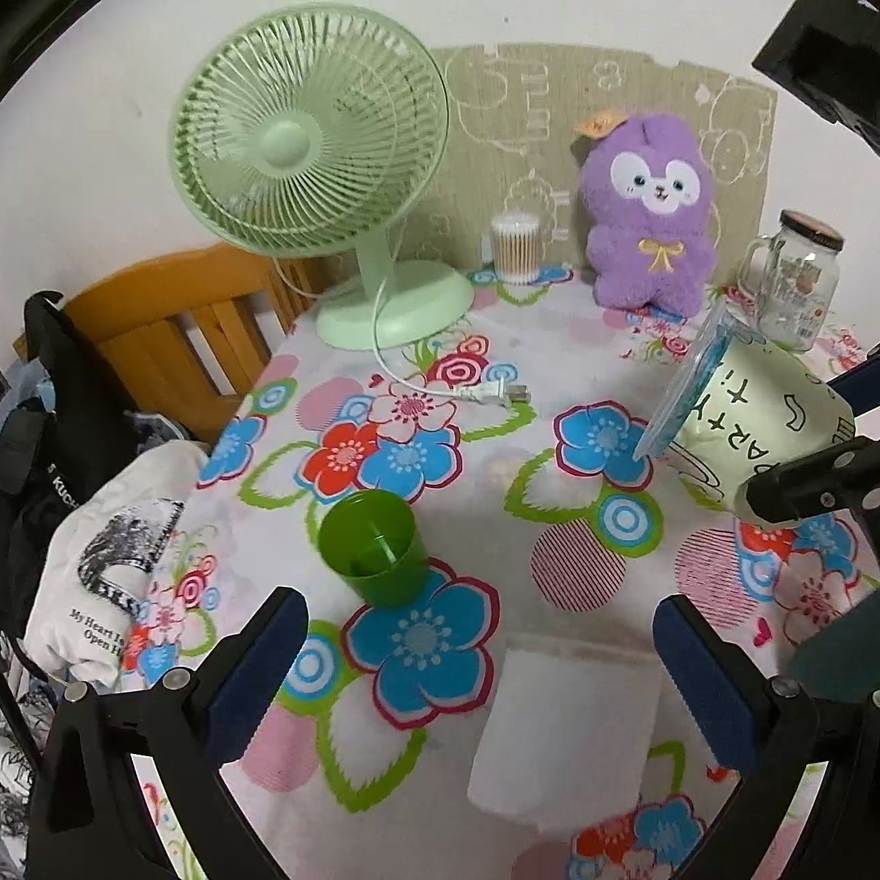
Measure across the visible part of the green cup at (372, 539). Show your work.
Actual span ~ 6.6 cm
Opposite edges: (335, 503), (423, 589)
Apparent span = sqrt((423 - 335)**2 + (589 - 503)**2) = 123 px
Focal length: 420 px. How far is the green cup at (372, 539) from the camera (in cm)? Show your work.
Depth = focal length * actual span / apparent span = 420 * 6.6 / 123 = 22.5 cm
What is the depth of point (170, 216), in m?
0.39
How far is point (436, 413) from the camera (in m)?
0.31
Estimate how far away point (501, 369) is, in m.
0.34
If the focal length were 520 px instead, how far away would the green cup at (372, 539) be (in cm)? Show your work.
Depth = focal length * actual span / apparent span = 520 * 6.6 / 123 = 27.9 cm
